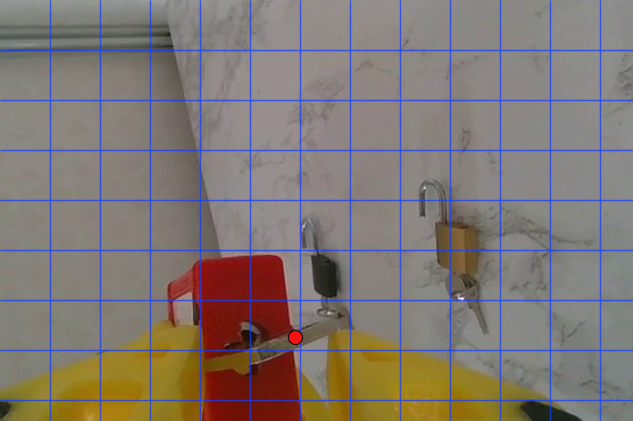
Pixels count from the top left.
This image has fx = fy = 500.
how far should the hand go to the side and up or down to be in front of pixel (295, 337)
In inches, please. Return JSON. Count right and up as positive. {"right_in": 0.2, "up_in": 0.0}
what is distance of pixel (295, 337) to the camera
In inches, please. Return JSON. {"estimate_in": 3.8}
